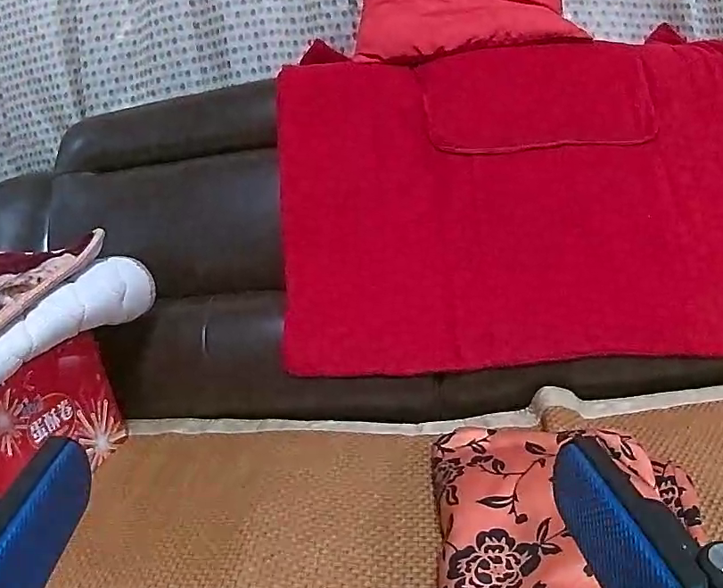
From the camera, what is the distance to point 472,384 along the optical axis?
2.458 ft

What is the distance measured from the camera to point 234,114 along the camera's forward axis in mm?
868

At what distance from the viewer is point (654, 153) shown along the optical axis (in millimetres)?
756

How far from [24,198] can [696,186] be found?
49.82 inches

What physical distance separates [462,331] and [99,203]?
65.8 cm

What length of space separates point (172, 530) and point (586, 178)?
2.379 ft

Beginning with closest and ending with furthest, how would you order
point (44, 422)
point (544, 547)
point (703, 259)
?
point (544, 547), point (44, 422), point (703, 259)

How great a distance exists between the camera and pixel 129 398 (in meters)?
0.784

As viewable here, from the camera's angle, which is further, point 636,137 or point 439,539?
point 636,137

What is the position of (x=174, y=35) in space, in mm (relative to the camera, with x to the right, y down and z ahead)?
(-345, -487, 902)

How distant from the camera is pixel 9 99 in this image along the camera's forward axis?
0.976m

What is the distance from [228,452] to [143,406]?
215 mm

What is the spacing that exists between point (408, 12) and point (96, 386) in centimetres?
78.6

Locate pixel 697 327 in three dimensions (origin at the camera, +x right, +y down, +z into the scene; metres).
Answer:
(0.504, 0.052, 0.706)

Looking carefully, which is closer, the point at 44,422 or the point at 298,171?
the point at 44,422

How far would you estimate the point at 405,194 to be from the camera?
2.618 feet

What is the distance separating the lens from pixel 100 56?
36.41 inches

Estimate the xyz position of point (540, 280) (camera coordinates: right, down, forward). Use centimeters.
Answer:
(25.6, -1.8, 75.1)

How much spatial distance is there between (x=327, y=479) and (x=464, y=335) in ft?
0.940

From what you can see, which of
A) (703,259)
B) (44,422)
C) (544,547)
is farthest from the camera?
(703,259)

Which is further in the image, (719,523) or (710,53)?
(710,53)

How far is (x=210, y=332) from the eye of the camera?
0.782 meters

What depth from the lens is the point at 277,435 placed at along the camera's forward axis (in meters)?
0.680
